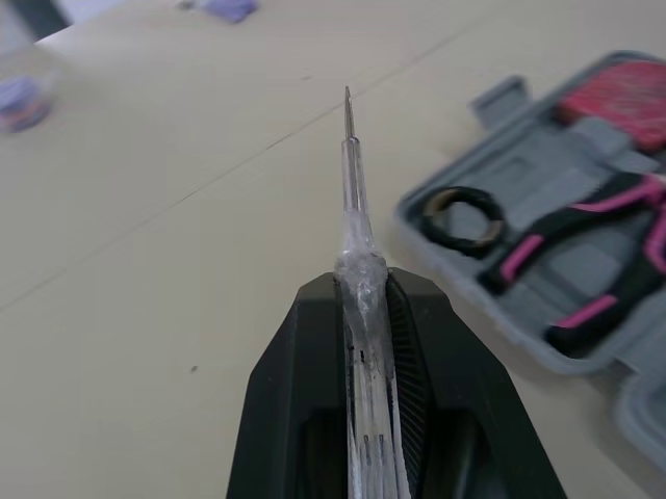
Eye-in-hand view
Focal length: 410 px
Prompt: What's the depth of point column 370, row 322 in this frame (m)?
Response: The camera is 0.090 m from point column 370, row 322.

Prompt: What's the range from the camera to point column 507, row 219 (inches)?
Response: Roughly 8.4 in.

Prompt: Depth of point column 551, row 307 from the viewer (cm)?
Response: Its depth is about 18.0 cm.

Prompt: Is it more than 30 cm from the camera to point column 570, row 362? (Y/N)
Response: N

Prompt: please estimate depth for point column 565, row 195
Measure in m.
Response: 0.213 m, roughly.

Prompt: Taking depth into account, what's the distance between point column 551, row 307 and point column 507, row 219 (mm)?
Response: About 53 mm.

